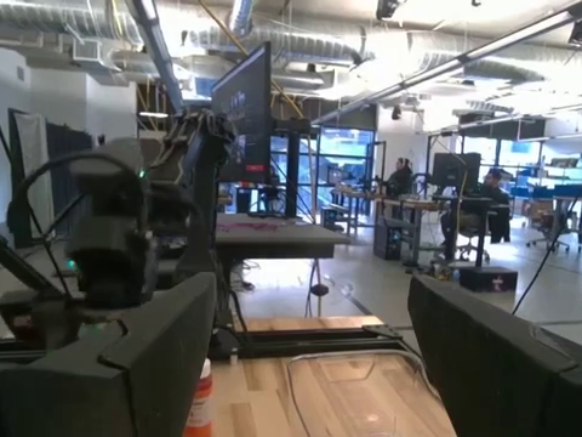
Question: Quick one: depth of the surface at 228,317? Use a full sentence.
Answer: The camera sees the surface at 228,317 at a depth of 2.4 feet.

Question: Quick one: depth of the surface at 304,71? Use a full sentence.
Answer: The camera sees the surface at 304,71 at a depth of 17.5 feet.

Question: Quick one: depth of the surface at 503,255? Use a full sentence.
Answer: The camera sees the surface at 503,255 at a depth of 17.2 feet.

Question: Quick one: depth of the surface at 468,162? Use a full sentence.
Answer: The camera sees the surface at 468,162 at a depth of 14.4 feet.

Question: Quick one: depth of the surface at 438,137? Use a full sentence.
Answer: The camera sees the surface at 438,137 at a depth of 17.7 feet.

